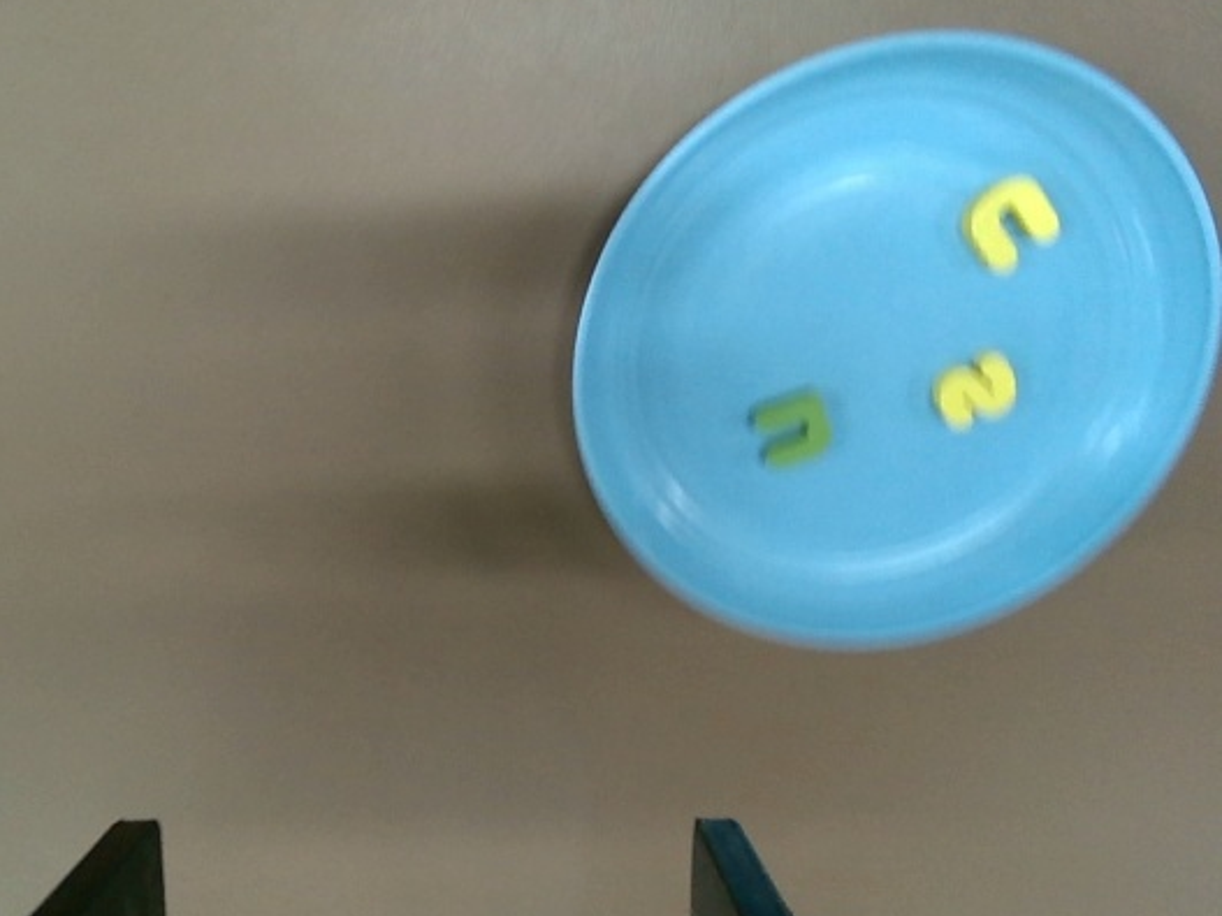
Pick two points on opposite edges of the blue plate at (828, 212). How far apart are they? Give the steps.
Actual size ~ 19.7 cm
Edges: (897, 35), (897, 643)
Size in pixels = 643 - 35 = 608 px
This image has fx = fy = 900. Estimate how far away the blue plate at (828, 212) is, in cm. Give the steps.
Depth = focal length * actual size / size in pixels = 900 * 19.7 / 608 = 29.2 cm
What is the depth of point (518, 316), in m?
0.306
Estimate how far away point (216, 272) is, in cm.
30.7
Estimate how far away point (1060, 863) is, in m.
0.380
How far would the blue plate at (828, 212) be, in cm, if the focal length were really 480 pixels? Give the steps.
Depth = focal length * actual size / size in pixels = 480 * 19.7 / 608 = 15.6 cm
